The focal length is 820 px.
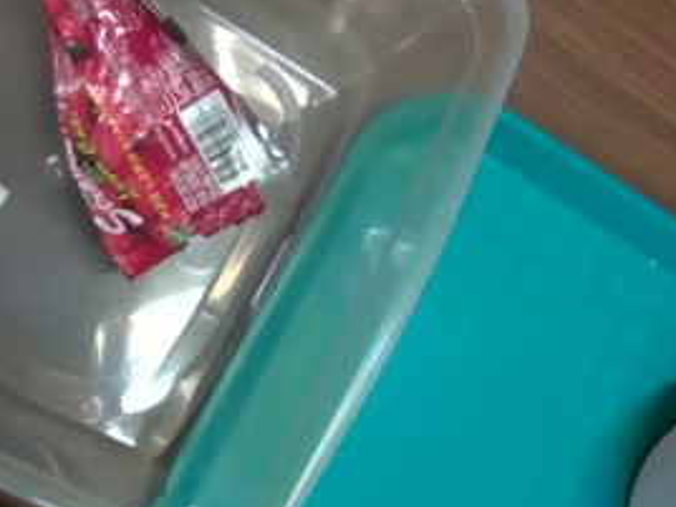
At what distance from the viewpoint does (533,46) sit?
371 millimetres

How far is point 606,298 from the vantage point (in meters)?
0.378

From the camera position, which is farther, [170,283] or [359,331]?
[170,283]

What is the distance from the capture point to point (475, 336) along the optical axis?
0.357 m

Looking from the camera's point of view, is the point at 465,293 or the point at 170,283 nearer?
the point at 170,283

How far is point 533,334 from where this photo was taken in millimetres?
366

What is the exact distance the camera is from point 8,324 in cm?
28.7

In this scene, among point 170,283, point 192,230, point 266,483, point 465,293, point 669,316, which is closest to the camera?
point 266,483

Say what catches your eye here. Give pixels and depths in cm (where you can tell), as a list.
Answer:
- clear tub (364, 377)
- red wrapper (147, 112): 27.9 cm

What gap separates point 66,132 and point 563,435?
0.241 meters

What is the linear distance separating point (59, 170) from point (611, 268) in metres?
0.235

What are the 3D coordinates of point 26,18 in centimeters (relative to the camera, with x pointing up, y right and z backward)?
(8.7, -11.5, -29.4)

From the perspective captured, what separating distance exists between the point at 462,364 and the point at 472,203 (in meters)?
0.066

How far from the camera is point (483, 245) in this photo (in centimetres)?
35.8

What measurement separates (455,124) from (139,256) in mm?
111

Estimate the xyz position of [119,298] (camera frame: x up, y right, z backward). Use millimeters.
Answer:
(-17, -82, -302)

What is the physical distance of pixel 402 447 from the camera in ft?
1.127

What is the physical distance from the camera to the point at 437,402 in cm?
35.0
